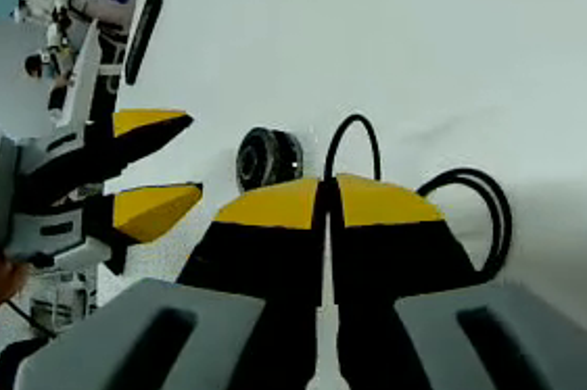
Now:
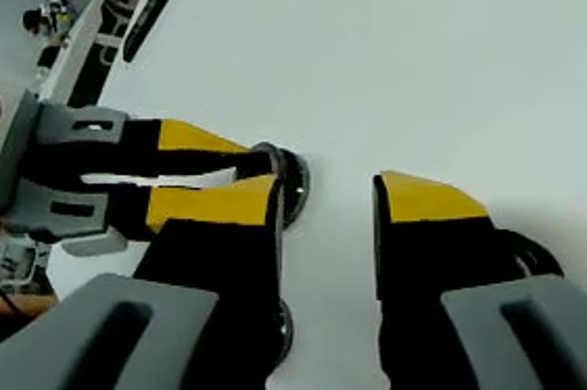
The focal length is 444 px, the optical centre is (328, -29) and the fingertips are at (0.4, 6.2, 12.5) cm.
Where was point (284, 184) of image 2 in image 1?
[281, 164]
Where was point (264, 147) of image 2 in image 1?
[256, 131]
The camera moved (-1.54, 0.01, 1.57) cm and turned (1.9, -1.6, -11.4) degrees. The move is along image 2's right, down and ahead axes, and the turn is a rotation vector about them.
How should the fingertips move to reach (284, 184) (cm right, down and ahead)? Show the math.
In image 1: (281, 164)
Lens distortion: too large to triangulate
Depth ≈ 18.6 cm
Right of the camera ≈ -2.0 cm
Down from the camera ≈ 9.8 cm
Offset = (right, down, depth) - fingertips = (-2.0, 9.8, 18.6) - (0.4, 6.2, 12.5) = (-2.4, 3.6, 6.1) cm
Is that point where the fingertips would close? no
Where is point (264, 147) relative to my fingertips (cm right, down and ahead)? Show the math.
In image 1: (256, 131)
Lens distortion: too large to triangulate
Depth ≈ 20.1 cm
Right of the camera ≈ -3.1 cm
Down from the camera ≈ 8.5 cm
Offset = (right, down, depth) - fingertips = (-3.1, 8.5, 20.1) - (0.4, 6.2, 12.5) = (-3.5, 2.3, 7.6) cm
Is that point where the fingertips would close? no
